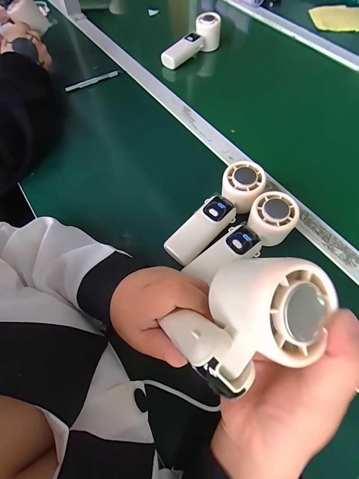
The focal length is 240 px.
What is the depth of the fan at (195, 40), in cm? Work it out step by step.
Edge pixels: (220, 16), (168, 68)
True size ~ 16.9 cm
Size in pixels = sqrt((220 - 168)**2 + (68 - 16)**2) = 74 px
Depth = focal length * true size / size in pixels = 240 * 16.9 / 74 = 54.8 cm
